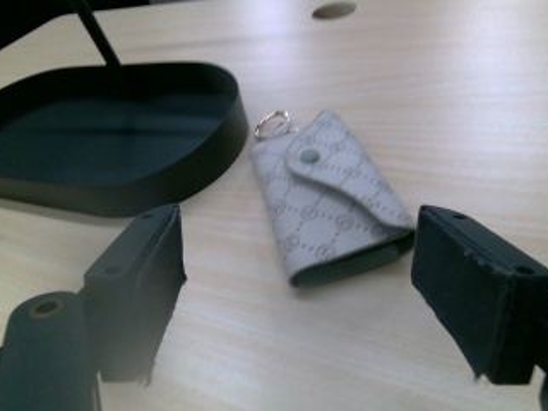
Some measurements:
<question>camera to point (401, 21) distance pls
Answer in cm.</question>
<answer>35.6 cm from the camera.</answer>
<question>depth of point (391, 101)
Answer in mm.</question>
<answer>Looks like 272 mm.</answer>
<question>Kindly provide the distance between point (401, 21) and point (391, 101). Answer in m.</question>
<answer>Around 0.136 m.</answer>
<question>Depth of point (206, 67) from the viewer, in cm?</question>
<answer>Depth: 30.7 cm.</answer>
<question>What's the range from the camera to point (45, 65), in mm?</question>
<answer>Point (45, 65) sits about 479 mm away.</answer>
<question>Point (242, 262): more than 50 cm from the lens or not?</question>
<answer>no</answer>
